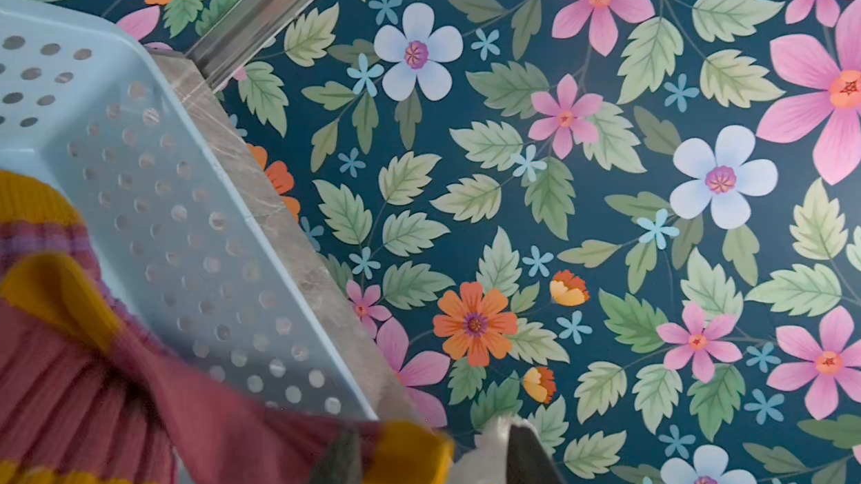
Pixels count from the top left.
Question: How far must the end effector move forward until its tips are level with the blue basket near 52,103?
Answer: 6.3 in

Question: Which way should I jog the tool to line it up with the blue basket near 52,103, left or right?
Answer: Left

